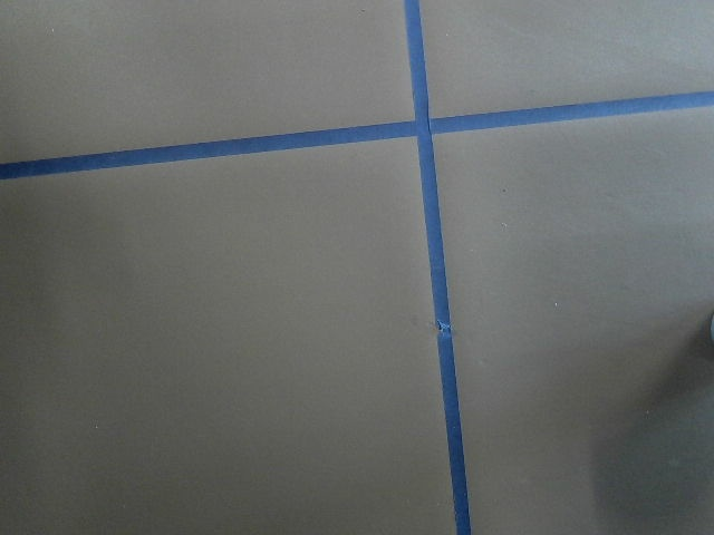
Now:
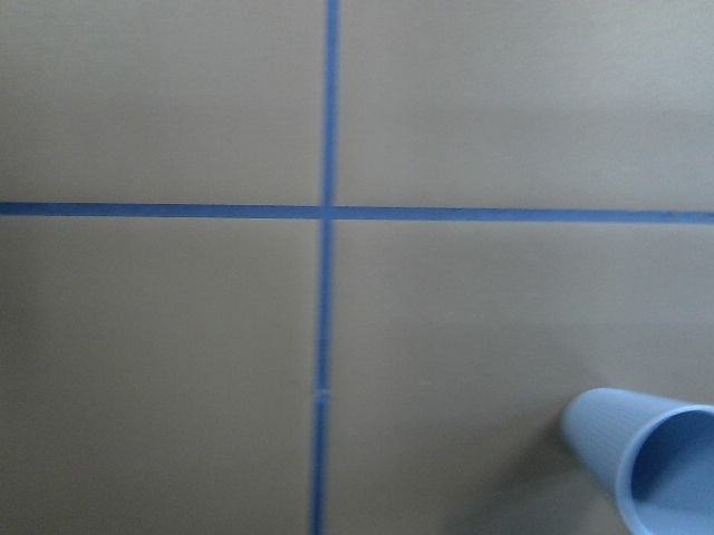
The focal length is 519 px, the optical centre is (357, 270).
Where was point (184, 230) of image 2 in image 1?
[268, 168]
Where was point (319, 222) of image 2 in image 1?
[416, 139]
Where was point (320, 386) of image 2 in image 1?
[443, 320]
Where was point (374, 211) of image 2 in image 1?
[477, 118]
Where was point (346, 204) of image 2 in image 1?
[444, 115]
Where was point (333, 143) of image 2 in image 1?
[420, 46]
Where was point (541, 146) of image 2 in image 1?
[657, 19]
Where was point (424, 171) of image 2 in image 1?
[528, 64]
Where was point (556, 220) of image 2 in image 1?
[682, 102]
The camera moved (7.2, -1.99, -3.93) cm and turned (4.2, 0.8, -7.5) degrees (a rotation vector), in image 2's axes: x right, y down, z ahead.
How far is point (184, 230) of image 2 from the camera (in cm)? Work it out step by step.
Match in image 1: (268, 168)
Lens distortion: small
Without the rotation = (268, 168) rotated by (-4.2, -0.8, 7.5) degrees = (273, 196)
Shift in x = 273 - 184 = 89 px
Pixels from centre = 273 - 357 = -84 px
Depth = (focal length * move right - pixels from centre * move ahead) / shift = (519 * 7.2 - (-84) * (-3.93)) / 89 = (3736.8 - 330.12) / 89 = 3406.68 / 89 = 38.3 cm
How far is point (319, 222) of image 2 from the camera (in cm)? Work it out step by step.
Match in image 1: (416, 139)
Lens distortion: small
Without the rotation = (416, 139) rotated by (-4.2, -0.8, 7.5) degrees = (422, 187)
Shift in x = 422 - 319 = 103 px
Pixels from centre = 422 - 357 = 65 px
Depth = (focal length * move right - pixels from centre * move ahead) / shift = (519 * 7.2 - 65 * (-3.93)) / 103 = (3736.8 - (-255.45)) / 103 = 3992.25 / 103 = 38.8 cm
